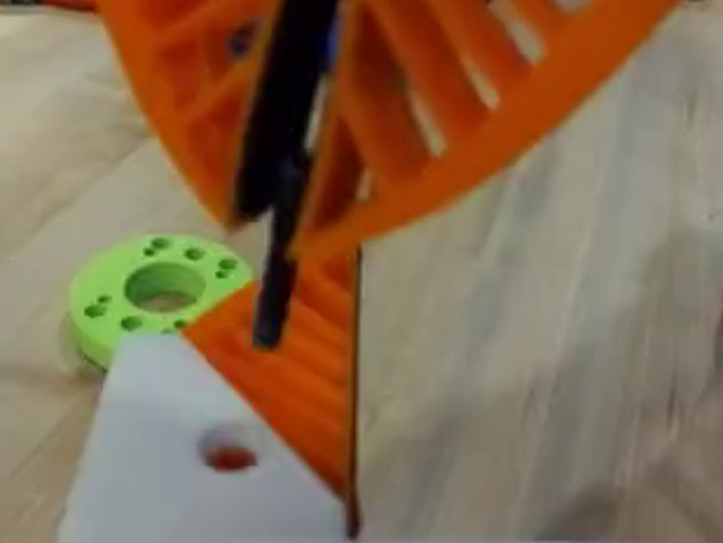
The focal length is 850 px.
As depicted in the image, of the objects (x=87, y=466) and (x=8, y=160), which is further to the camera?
(x=8, y=160)

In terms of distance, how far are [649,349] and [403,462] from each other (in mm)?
149

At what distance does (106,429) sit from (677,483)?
311 millimetres

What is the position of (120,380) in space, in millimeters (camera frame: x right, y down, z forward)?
(-34, 15, 119)

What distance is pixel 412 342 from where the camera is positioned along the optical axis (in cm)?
41.8

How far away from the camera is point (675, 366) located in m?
0.421

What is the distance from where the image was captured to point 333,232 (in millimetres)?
128

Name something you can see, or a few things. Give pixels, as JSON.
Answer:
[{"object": "green ring", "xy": [155, 293]}]

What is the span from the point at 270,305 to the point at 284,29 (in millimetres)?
46

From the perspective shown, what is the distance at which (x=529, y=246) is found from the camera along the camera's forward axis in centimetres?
48.8

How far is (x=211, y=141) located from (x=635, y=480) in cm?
28.9

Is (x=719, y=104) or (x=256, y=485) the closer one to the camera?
(x=256, y=485)

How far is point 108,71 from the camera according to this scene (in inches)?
24.39

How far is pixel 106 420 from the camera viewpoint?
0.112m

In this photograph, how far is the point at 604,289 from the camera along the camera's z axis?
46.5cm

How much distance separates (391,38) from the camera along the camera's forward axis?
0.114 metres

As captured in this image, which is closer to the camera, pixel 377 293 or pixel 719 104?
pixel 377 293

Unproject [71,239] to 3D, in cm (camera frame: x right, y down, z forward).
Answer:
(-15.8, -1.7, 45.8)
